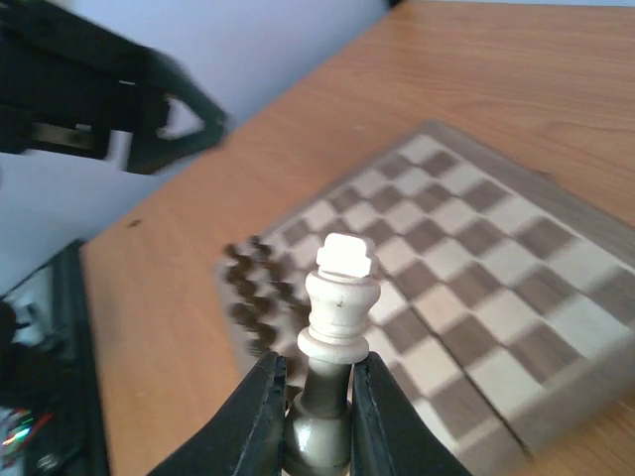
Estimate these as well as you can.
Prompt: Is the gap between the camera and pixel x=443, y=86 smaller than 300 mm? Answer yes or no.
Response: no

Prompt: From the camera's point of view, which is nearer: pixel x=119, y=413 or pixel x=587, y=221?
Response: pixel x=587, y=221

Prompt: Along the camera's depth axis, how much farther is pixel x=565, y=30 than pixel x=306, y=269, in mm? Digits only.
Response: 99

